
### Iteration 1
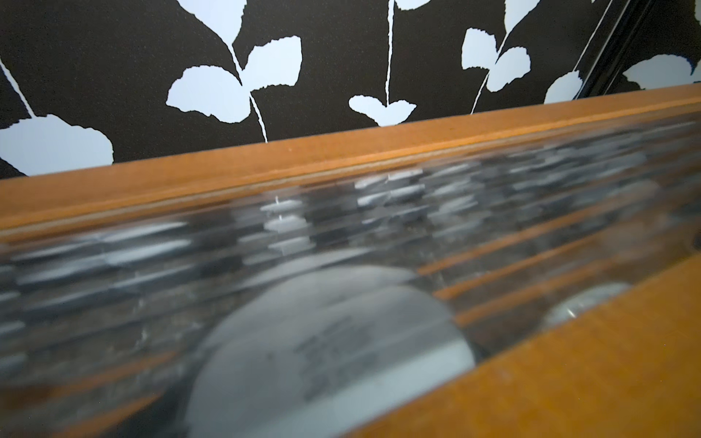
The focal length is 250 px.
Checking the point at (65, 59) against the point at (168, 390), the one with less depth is the point at (168, 390).

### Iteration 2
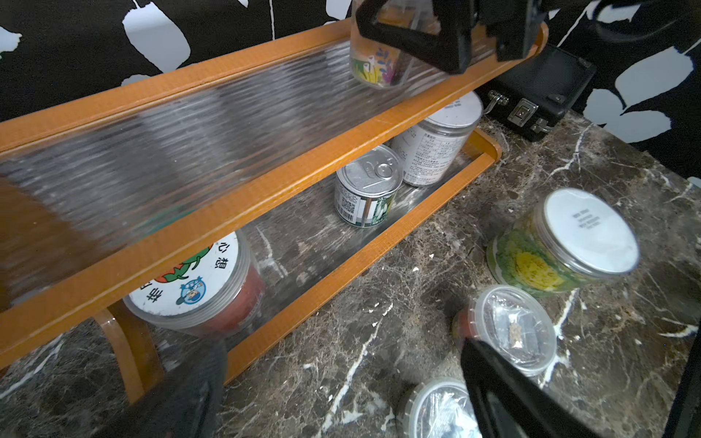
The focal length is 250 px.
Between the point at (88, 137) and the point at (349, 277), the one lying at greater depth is the point at (349, 277).
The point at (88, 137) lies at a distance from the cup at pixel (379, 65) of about eight inches.
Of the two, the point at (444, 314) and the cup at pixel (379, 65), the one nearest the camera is the cup at pixel (379, 65).

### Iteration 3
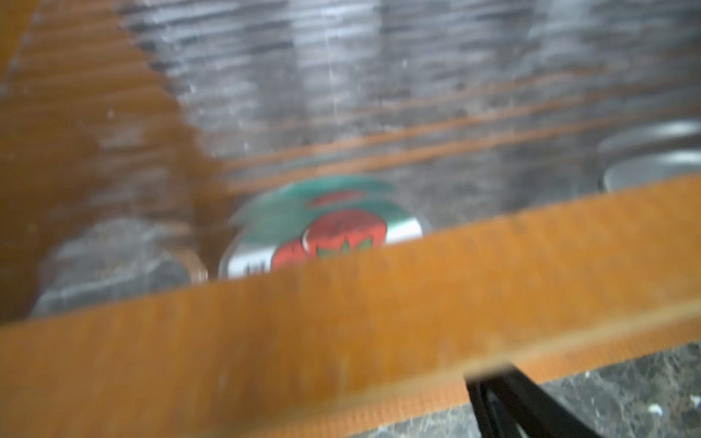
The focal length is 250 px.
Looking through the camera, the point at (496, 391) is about three inches away.
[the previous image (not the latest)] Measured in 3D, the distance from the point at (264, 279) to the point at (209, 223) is six inches.
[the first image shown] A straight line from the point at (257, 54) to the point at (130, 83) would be five inches long.
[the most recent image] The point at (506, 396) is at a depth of three inches.
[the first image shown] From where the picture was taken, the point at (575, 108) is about five inches away.
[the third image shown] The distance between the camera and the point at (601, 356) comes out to six inches.
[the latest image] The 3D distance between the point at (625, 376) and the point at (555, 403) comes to seven inches.
